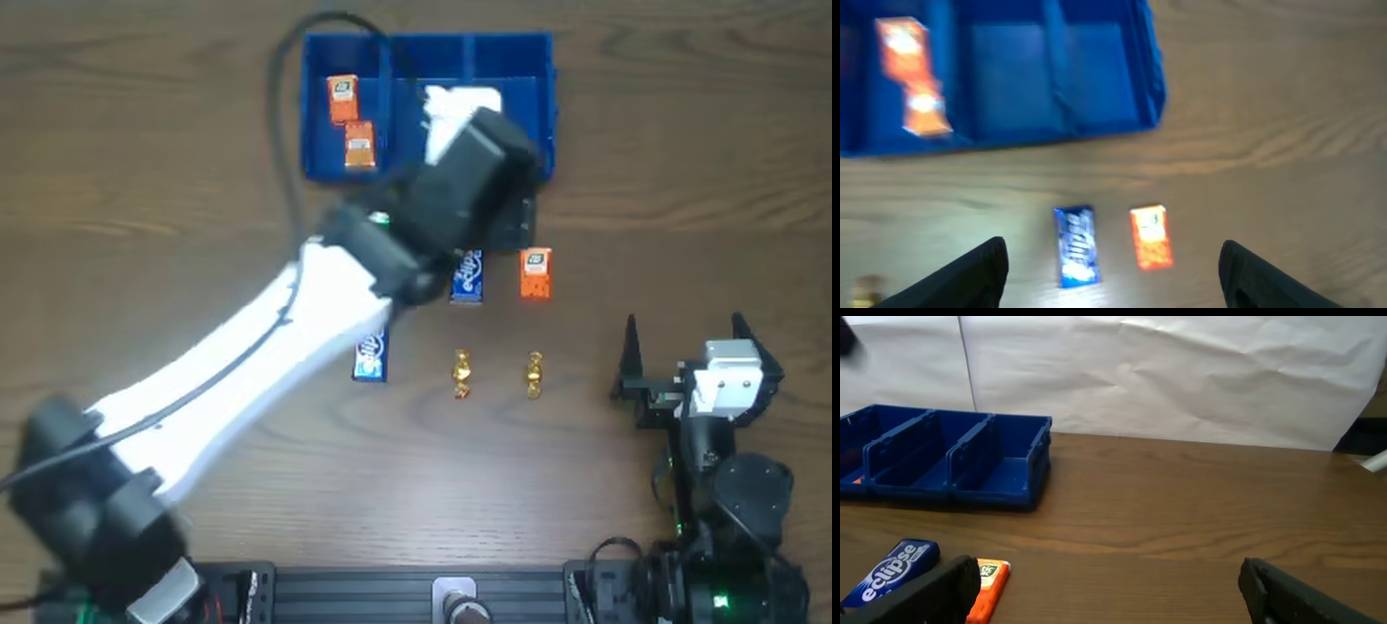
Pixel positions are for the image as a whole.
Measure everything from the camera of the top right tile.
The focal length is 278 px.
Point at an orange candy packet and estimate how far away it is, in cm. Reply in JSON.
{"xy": [1149, 237], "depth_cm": 28.4}
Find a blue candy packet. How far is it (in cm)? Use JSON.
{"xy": [1077, 245], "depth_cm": 26.1}
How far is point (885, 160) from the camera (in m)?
0.258
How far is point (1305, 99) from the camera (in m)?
0.368
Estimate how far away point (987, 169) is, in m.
0.275
